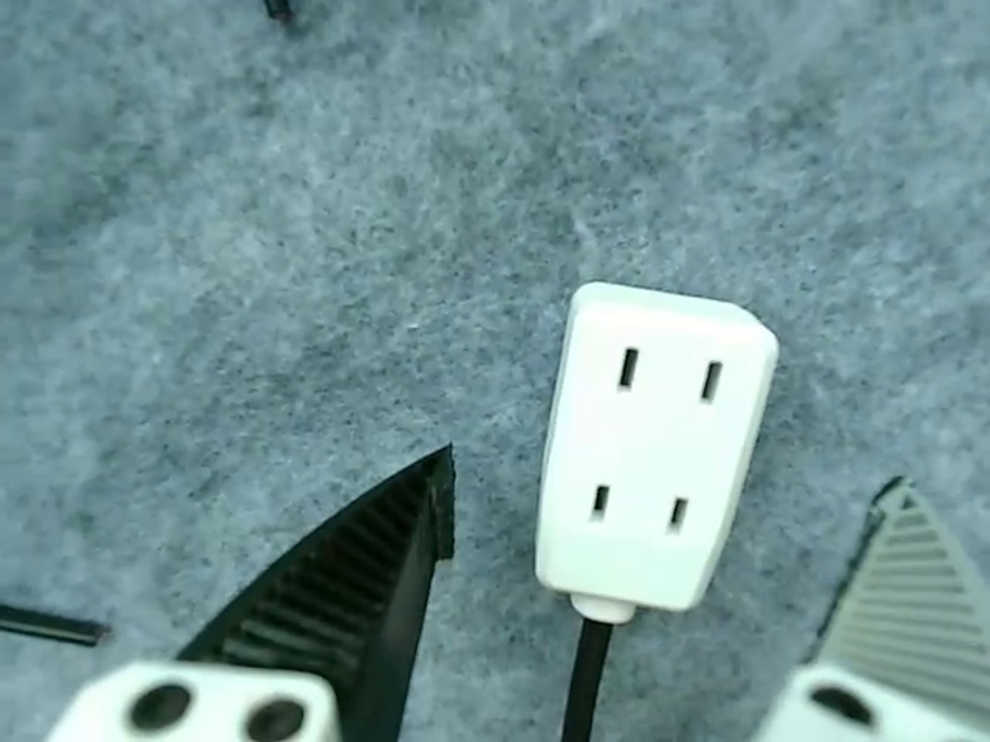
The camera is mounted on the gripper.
measured depth of the white connector at (665, 371): 4 in
the white connector at (665, 371) longest dimension: 2 in
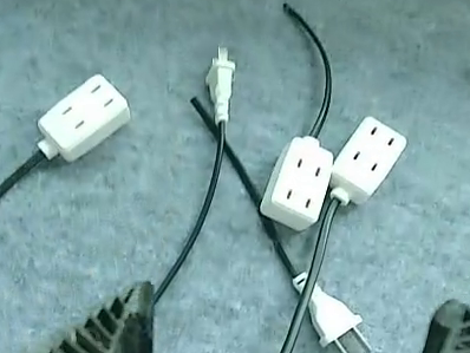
measured depth of the white two-prong plug at (335, 322): 11 in
the white adapter at (93, 110) longest dimension: 2 in
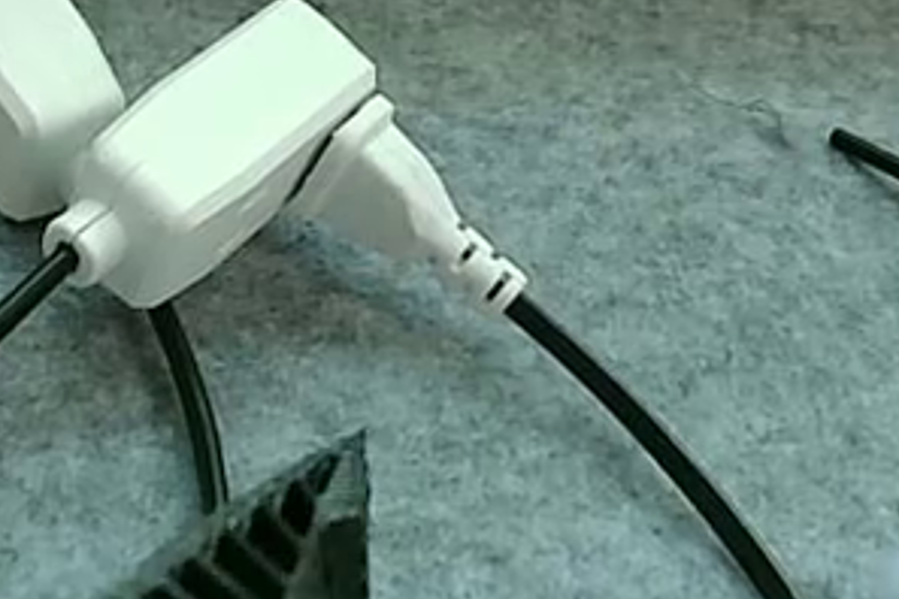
measured depth of the small white plug at (198, 164): 7 in
